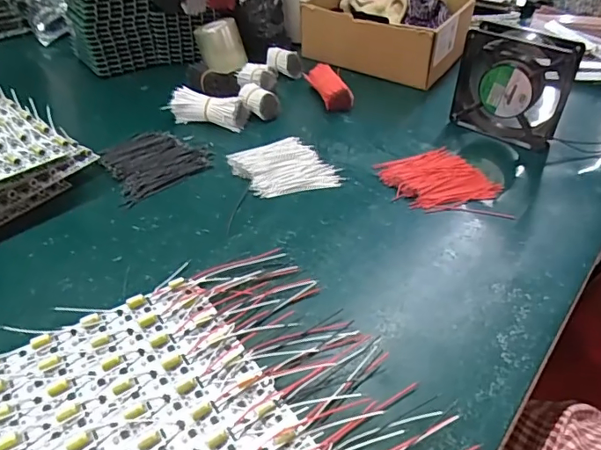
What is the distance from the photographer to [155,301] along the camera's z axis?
390mm

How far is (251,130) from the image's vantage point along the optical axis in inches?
24.03

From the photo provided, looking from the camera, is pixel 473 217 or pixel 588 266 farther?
pixel 473 217

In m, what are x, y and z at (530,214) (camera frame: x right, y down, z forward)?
(0.228, -0.010, 0.491)

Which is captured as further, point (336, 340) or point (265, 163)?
point (265, 163)

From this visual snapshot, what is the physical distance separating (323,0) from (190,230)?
0.467m

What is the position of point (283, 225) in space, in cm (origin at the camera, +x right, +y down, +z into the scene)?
(-1.6, 0.0, 47.0)

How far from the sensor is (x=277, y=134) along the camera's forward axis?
0.609 meters

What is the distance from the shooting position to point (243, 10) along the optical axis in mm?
708

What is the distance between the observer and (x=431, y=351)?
36.0 centimetres

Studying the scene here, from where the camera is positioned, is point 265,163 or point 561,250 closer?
point 561,250

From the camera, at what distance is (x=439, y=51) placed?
27.27 inches

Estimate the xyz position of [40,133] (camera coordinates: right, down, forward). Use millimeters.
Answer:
(-247, -87, 470)

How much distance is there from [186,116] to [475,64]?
0.348 meters

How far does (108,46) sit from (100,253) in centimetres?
38.4

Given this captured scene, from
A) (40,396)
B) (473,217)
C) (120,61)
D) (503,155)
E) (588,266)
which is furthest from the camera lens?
(120,61)

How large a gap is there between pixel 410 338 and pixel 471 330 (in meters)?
0.050

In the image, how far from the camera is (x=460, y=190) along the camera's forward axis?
51.2 centimetres

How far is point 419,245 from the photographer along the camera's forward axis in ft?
1.470

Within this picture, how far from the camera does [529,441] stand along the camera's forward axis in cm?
38.2

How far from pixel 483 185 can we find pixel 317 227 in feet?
0.617

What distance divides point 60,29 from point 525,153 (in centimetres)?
69.2

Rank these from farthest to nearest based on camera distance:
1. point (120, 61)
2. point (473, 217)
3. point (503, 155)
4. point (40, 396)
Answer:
point (120, 61)
point (503, 155)
point (473, 217)
point (40, 396)
